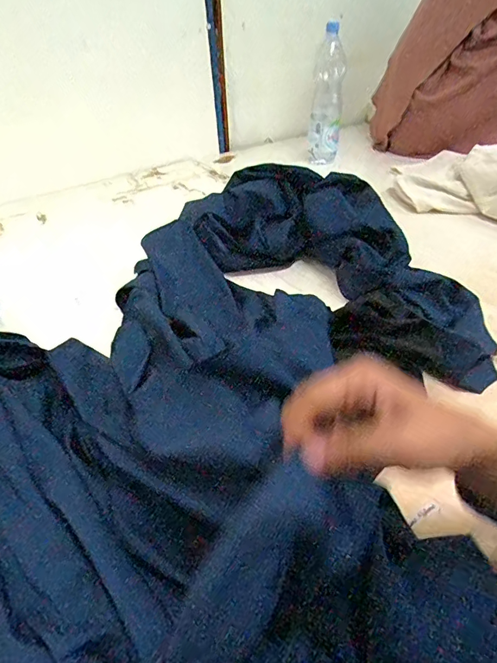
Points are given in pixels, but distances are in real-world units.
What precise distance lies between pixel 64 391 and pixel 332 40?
1.052 m

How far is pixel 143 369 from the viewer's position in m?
0.487

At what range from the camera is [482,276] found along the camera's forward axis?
72.7 cm

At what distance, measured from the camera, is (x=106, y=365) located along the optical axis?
0.506 meters

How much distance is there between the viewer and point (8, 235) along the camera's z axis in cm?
93.7

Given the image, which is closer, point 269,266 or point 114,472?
point 114,472

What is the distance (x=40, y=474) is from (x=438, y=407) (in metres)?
0.350

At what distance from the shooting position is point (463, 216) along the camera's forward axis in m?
0.893

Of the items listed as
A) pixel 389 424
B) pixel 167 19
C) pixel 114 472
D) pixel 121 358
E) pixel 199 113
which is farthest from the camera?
pixel 199 113

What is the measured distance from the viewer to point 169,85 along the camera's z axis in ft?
4.025

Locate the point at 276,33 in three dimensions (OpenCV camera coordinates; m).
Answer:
(0.072, -0.770, 1.106)

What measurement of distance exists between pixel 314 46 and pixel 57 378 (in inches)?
40.55

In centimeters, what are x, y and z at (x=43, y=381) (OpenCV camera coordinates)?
(-23.6, 5.8, 49.2)

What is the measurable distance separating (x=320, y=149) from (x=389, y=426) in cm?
112.0

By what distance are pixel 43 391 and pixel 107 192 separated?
0.762 metres

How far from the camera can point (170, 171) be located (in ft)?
3.909

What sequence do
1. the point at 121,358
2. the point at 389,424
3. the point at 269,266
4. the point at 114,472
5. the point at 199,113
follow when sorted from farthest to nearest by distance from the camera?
1. the point at 199,113
2. the point at 269,266
3. the point at 121,358
4. the point at 114,472
5. the point at 389,424

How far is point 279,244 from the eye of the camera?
755 millimetres

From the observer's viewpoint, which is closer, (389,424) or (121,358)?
(389,424)

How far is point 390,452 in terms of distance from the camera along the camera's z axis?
238mm

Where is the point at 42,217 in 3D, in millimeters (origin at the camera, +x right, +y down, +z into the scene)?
(-485, -268, 1004)

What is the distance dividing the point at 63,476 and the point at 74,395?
107 millimetres

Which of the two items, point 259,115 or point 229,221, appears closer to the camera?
point 229,221
